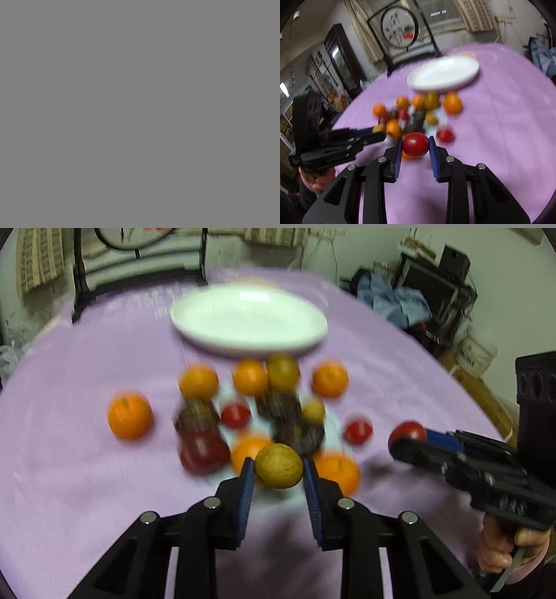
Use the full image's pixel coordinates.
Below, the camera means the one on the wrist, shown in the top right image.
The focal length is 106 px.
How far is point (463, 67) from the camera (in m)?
0.35
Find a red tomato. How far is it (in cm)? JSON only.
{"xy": [415, 144], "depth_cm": 10.6}
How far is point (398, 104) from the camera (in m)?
0.29
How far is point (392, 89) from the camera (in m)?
0.45
